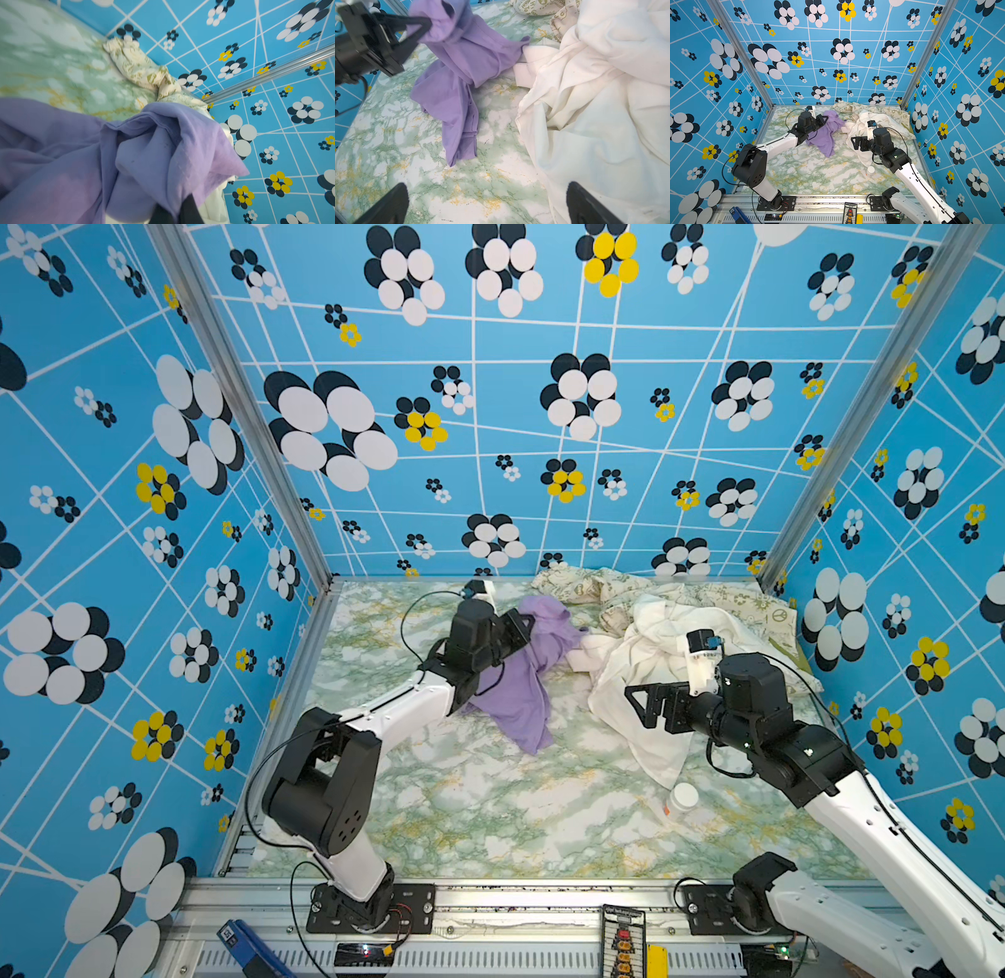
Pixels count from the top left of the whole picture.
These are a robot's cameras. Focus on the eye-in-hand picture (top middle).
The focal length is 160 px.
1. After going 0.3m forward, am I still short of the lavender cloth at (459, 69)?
no
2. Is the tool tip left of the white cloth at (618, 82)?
yes
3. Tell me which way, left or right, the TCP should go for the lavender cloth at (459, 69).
left
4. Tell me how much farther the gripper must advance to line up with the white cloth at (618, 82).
4.8in
